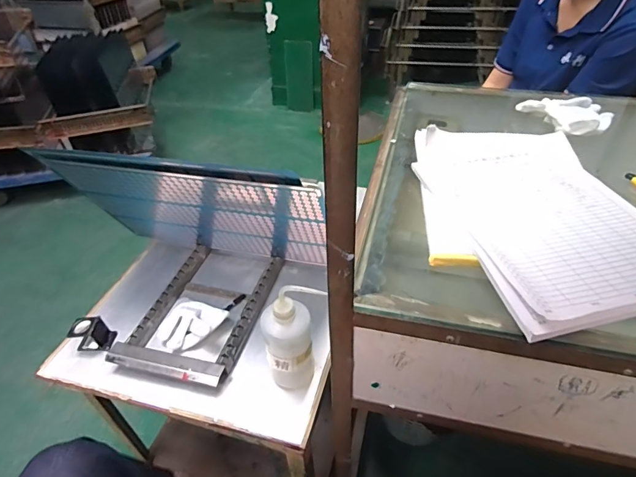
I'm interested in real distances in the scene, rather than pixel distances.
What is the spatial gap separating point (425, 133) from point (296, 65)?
1803 mm

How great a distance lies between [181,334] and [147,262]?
236 millimetres

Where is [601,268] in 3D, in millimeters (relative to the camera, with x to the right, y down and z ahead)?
(285, 30, 408)

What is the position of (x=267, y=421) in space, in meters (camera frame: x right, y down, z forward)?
(-0.075, 0.276, 0.637)

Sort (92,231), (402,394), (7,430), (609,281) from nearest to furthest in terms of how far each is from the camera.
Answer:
(609,281) < (402,394) < (7,430) < (92,231)

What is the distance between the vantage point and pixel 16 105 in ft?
5.49

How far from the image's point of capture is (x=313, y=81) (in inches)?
90.94

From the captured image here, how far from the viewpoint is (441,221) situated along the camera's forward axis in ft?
1.64

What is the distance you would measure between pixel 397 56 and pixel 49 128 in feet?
5.90

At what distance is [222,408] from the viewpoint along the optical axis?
2.136 ft

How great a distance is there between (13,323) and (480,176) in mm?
1548

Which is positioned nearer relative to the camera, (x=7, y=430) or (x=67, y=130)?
(x=7, y=430)

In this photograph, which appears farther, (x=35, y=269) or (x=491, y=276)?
(x=35, y=269)

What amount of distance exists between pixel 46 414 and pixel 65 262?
62.2 centimetres

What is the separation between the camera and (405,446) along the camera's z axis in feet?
3.25

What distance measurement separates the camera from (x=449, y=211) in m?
0.51

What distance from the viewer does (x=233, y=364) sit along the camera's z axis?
2.312 feet

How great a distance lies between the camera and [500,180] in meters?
0.55

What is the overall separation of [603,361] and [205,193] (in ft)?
2.49

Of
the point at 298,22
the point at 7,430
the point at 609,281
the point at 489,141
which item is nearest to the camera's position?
the point at 609,281

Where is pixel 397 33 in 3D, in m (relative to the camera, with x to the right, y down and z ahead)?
(0.457, -1.175, 2.381)

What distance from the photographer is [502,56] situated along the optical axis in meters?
1.17

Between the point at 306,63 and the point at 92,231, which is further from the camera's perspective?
the point at 306,63
